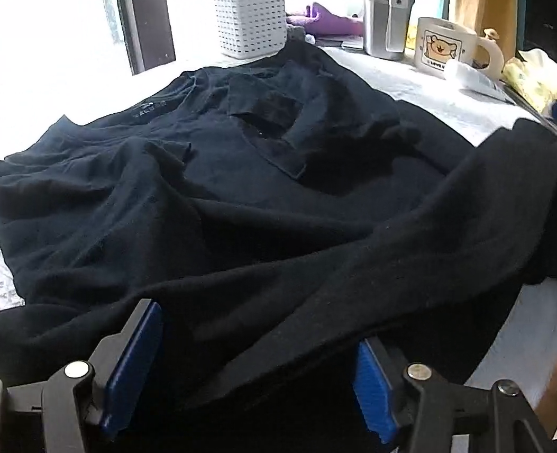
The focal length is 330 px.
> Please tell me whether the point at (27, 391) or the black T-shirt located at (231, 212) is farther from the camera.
black T-shirt located at (231, 212)
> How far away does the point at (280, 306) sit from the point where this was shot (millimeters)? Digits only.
117
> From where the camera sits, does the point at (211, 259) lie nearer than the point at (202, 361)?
nope
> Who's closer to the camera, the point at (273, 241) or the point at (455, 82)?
point at (273, 241)
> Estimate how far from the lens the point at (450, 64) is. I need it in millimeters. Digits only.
358
